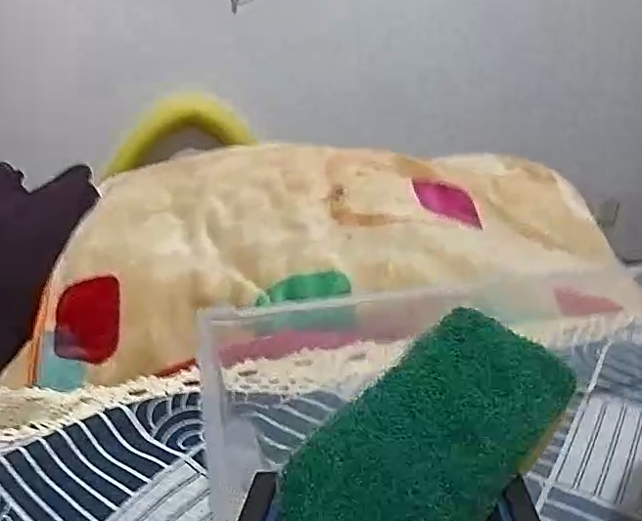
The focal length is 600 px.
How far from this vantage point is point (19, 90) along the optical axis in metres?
1.334

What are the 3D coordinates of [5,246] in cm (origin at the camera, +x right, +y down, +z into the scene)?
(-36.0, -2.6, 62.0)

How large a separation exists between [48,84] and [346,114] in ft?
2.512

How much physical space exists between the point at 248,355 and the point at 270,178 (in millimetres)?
523

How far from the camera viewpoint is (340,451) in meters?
0.108

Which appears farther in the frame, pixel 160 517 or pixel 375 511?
pixel 160 517

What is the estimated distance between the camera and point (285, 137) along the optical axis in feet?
5.008

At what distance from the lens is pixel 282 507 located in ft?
0.336

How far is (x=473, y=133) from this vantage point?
5.273 feet

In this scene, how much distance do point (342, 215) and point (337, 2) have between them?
915 millimetres

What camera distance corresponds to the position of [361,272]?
60.0cm

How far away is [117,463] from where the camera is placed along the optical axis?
0.253 metres

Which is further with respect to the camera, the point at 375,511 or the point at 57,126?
the point at 57,126

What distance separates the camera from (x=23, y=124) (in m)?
1.374

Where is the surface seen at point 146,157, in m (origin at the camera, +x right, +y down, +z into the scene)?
(-0.438, -0.263, 1.453)

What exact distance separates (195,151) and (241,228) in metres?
0.875

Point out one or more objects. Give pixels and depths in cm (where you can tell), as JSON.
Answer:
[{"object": "sponge", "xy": [425, 449], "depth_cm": 10.6}, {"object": "clear box", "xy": [234, 380]}, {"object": "bed", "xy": [117, 518], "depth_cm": 22.6}]

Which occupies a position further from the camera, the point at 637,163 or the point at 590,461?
the point at 637,163
